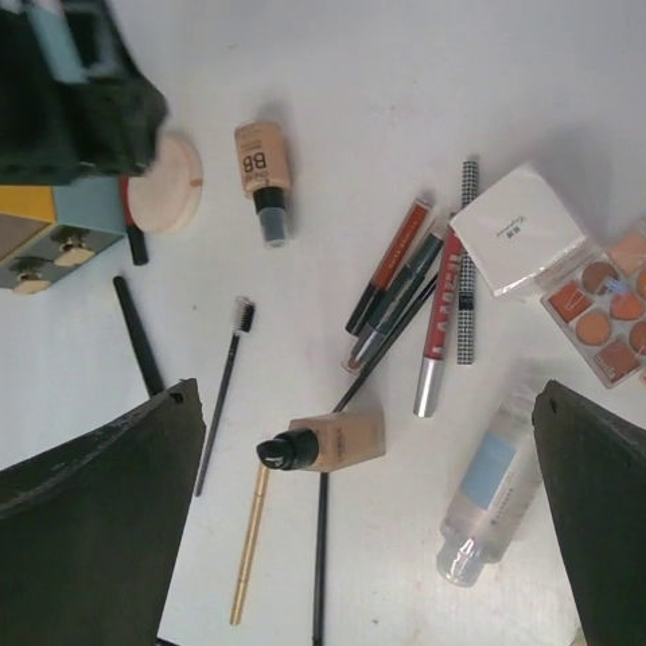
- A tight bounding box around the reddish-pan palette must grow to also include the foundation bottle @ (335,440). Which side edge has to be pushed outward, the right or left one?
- Left
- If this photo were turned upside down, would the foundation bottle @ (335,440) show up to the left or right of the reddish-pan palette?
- Right
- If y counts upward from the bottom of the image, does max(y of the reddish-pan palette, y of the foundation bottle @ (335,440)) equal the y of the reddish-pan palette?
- Yes
